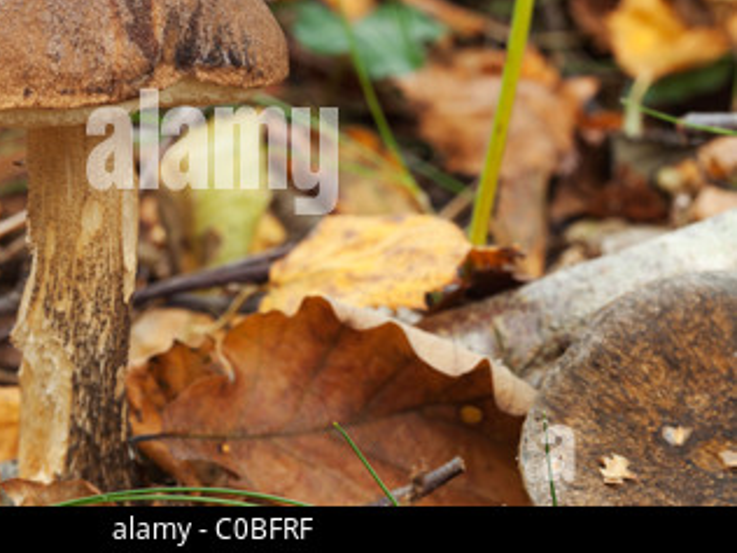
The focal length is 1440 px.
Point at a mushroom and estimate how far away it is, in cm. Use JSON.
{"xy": [47, 73], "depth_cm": 25.7}
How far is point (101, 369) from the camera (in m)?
0.31
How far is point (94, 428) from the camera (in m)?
0.31
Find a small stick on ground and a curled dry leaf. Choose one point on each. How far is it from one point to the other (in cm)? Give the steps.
Small stick on ground: at (425, 484), depth ~ 27.9 cm
Curled dry leaf: at (320, 388), depth ~ 31.4 cm
Difference across the image ~ 2.2 cm
Depth difference = 31.4 - 27.9 = 3.5 cm
Total distance = sqrt(difference across the image**2 + depth difference**2) = sqrt(2.2**2 + 3.5**2) = 4.1 cm
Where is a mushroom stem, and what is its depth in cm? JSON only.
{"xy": [73, 316], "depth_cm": 30.2}
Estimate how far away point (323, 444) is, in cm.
31.0
